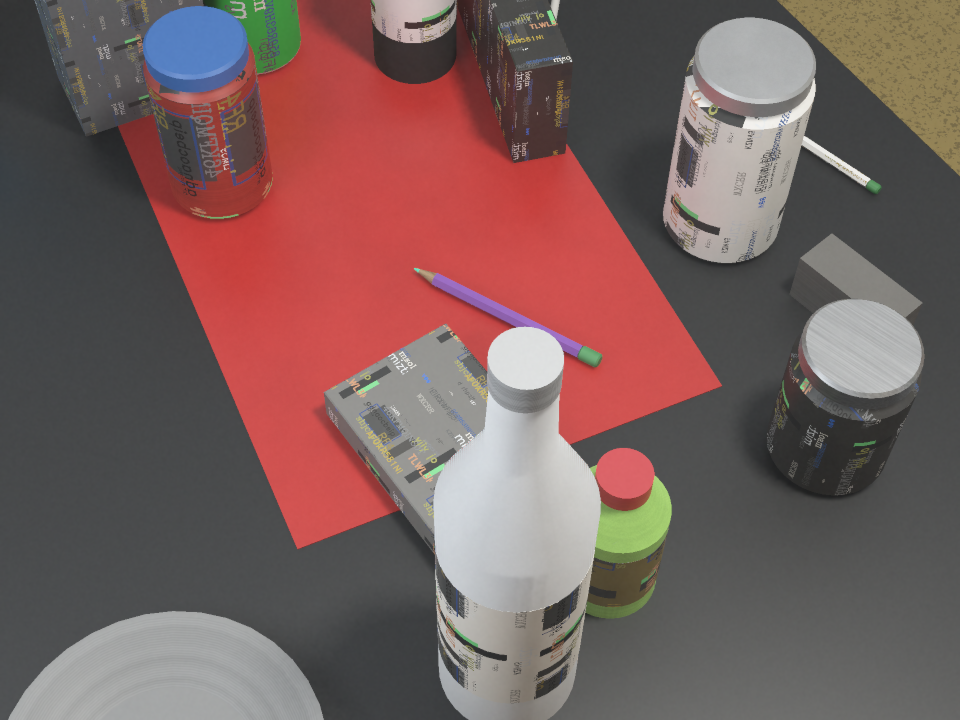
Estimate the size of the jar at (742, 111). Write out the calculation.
True size ≈ 16.1 cm
Opposite edges: (704, 258), (767, 20)
Size in pixels = √((767 − 704)² + (258 − 20)²) = 246 px
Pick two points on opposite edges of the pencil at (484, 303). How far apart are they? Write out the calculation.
True size ≈ 13.9 cm
Opposite edges: (414, 268), (600, 361)
Size in pixels = √((600 − 414)² + (361 − 268)²) = 208 px
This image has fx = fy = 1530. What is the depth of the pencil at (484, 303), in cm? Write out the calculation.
Distance = focal length × true size ÷ size in pixels = 1530 × 13.9 ÷ 208 = 102.2 cm
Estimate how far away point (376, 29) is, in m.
1.073
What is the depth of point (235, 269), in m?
1.000
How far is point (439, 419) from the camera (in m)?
0.906
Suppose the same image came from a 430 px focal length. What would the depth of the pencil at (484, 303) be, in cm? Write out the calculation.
Distance = focal length × true size ÷ size in pixels = 430 × 13.9 ÷ 208 = 28.7 cm
